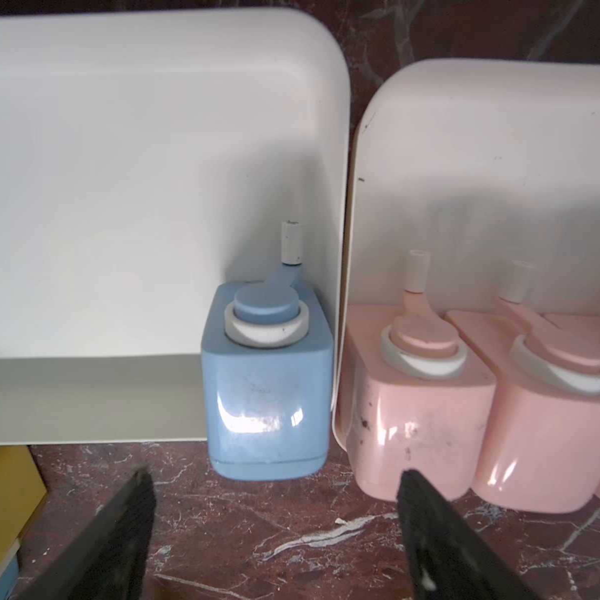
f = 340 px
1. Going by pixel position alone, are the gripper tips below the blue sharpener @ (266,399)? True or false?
True.
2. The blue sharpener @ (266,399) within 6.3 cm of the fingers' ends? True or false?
True
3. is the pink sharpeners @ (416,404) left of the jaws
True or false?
False
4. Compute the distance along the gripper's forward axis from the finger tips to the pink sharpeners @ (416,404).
Still 4.1 cm.
